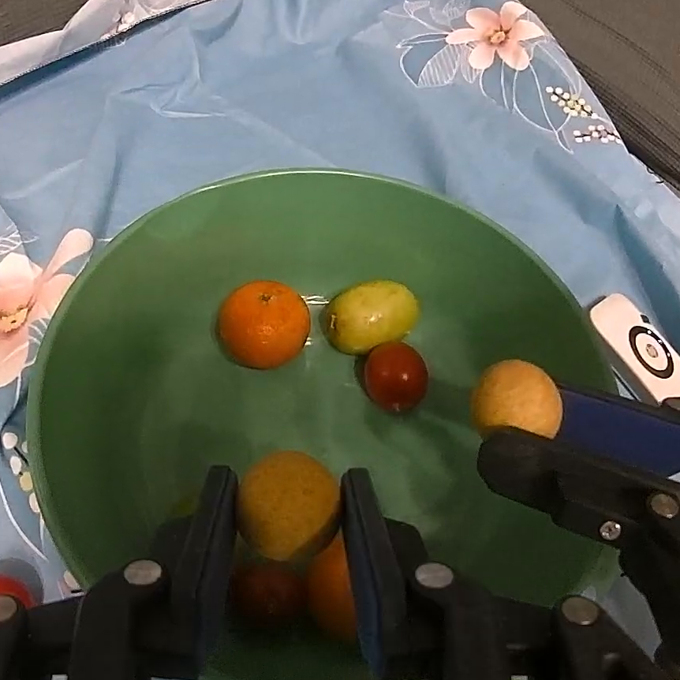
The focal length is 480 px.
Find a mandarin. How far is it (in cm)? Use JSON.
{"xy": [264, 323], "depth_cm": 21.4}
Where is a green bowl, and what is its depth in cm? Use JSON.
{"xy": [105, 351], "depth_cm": 17.8}
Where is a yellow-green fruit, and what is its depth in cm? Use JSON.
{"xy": [371, 315], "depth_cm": 22.1}
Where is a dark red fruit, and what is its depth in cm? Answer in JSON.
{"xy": [267, 592], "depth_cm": 15.4}
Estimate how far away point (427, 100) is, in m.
0.422
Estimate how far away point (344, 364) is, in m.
0.237
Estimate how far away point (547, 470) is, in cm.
9.8
